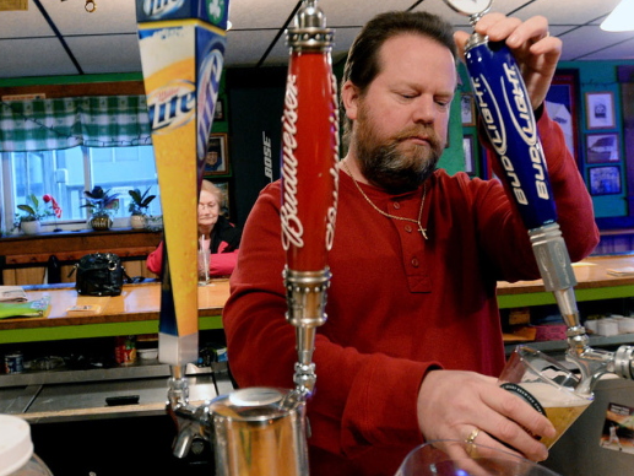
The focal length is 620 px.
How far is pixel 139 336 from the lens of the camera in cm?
262

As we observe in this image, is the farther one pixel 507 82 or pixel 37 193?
pixel 37 193

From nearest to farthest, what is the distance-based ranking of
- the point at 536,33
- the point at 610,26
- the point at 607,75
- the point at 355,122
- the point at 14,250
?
1. the point at 536,33
2. the point at 355,122
3. the point at 610,26
4. the point at 14,250
5. the point at 607,75

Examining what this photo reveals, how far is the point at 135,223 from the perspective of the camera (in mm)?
5689

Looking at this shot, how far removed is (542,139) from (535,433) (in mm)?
445

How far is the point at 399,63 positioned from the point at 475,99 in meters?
0.66

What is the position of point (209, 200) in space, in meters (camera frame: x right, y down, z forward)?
(-0.68, -0.24, 3.80)

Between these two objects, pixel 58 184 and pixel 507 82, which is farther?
pixel 58 184

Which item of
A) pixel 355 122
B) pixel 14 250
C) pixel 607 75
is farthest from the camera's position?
pixel 607 75

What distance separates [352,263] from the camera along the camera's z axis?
128 centimetres

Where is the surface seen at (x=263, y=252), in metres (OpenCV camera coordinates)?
(-0.10, 0.02, 1.15)

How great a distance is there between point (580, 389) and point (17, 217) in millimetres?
5833

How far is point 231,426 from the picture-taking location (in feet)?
1.26

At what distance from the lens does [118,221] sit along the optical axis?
18.9 ft

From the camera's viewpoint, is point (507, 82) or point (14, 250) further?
point (14, 250)

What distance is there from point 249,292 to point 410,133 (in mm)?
438

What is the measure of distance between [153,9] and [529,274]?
1.08 m

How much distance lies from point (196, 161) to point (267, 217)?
778 millimetres

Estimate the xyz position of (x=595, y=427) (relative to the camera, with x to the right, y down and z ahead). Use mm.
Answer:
(1039, 710, 2639)

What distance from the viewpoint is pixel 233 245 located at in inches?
172

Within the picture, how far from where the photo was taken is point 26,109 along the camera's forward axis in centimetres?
540

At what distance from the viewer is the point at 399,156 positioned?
1296 mm

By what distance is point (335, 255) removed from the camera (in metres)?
1.27
